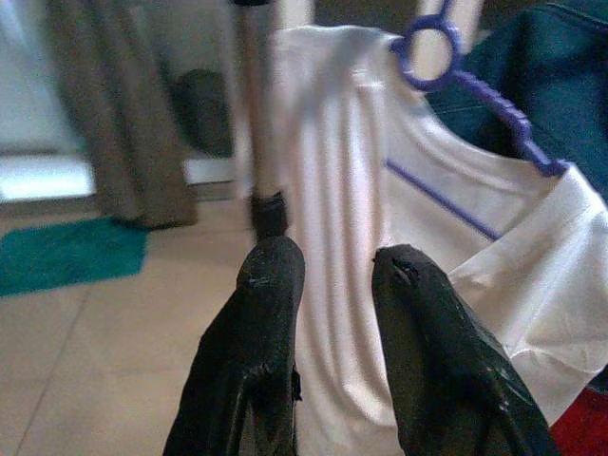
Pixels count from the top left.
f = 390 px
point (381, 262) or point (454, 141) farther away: point (454, 141)
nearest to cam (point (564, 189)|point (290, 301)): point (290, 301)
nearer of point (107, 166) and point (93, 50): point (93, 50)
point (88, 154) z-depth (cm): 106
